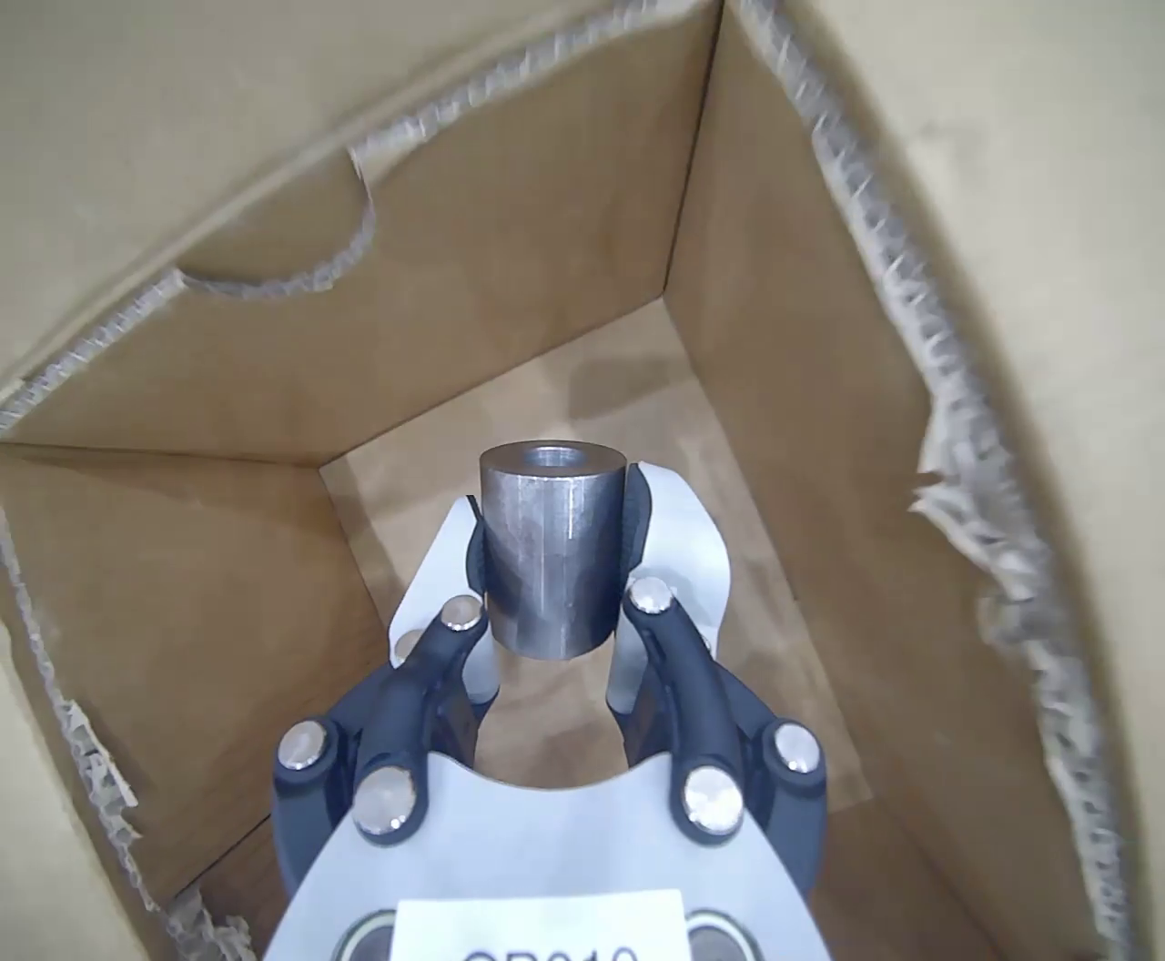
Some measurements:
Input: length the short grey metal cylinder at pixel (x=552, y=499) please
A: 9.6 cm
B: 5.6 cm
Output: B
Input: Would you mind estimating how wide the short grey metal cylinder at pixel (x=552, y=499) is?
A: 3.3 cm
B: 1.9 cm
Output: A
